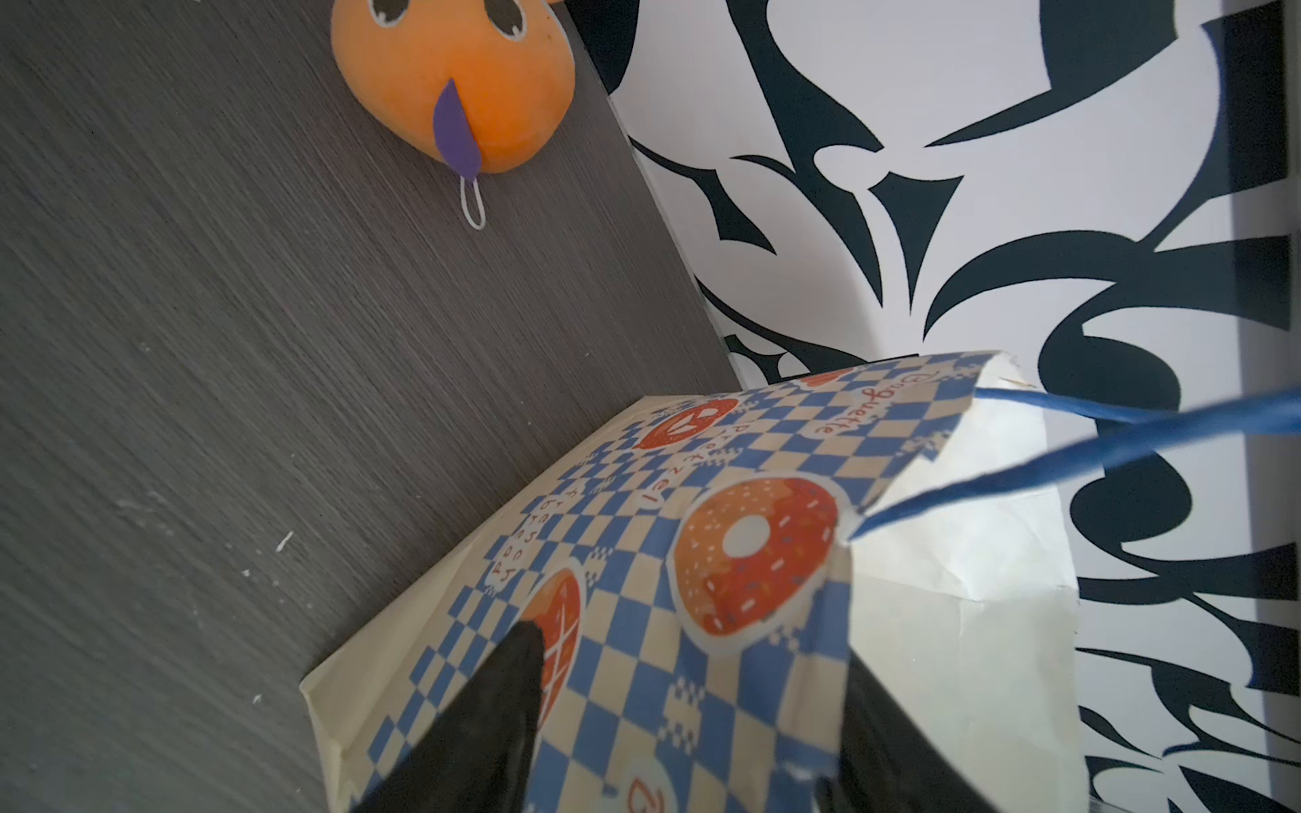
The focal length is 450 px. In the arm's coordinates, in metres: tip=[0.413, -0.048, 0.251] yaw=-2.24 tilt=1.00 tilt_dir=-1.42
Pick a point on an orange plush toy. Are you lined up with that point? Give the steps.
Orange plush toy: at (458, 72)
Where the gripper would land if lowered straight down: (663, 648)
Offset right in the picture ~ -0.003 m
Offset up in the picture ~ 0.225 m
Picture right, in the arm's axes = (cos(yaw), sin(yaw)) = (cos(-2.24), sin(-2.24)) = (-0.620, -0.784)
Picture up, in the arm's axes = (-sin(yaw), cos(yaw)) = (0.784, -0.620)
Move = offset right * picture right + offset up * picture up = -0.003 * (-0.620, -0.784) + 0.225 * (0.784, -0.620) = (0.178, -0.137) m
New position = tip + move = (0.413, -0.048) + (0.178, -0.137) = (0.591, -0.185) m
Distance to move = sqrt(0.178**2 + (-0.137)**2) = 0.225 m
Lined up (within 0.02 m)? 0.225 >= 0.02, so no
